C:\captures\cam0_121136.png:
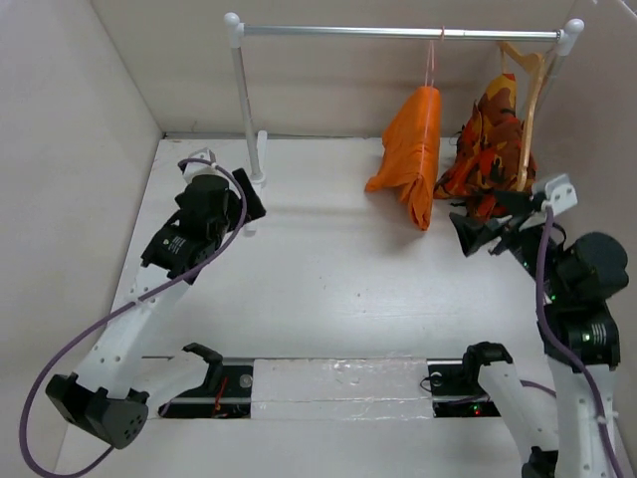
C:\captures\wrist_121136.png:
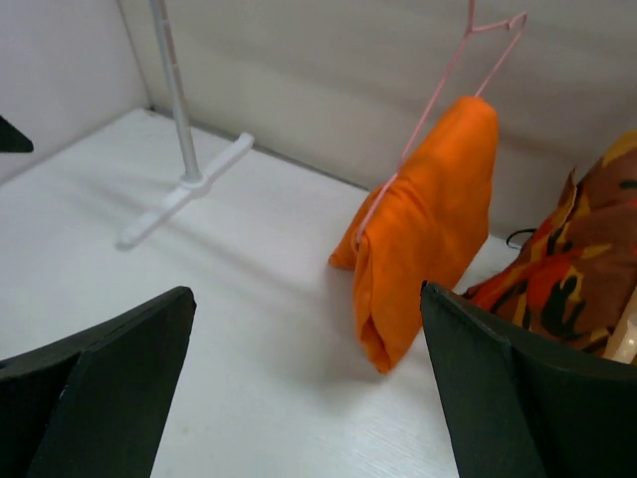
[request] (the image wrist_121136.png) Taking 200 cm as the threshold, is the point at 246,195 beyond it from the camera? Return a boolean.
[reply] false
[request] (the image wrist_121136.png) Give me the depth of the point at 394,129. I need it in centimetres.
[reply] ~71.8 cm
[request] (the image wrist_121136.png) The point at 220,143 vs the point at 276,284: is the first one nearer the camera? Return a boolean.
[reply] false
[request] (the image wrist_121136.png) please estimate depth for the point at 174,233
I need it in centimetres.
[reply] ~70.5 cm
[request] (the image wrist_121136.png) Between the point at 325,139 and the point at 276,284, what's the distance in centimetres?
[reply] ~33.8 cm
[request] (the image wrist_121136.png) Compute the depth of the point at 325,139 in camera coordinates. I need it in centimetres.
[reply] ~80.9 cm
